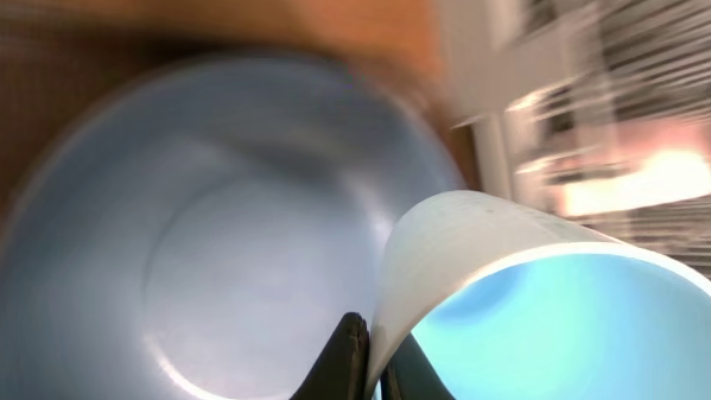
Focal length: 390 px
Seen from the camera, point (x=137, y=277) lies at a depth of 17.2 centimetres.
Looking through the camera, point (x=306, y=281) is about 21.6 centimetres away.
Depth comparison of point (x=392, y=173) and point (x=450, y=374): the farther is point (x=392, y=173).
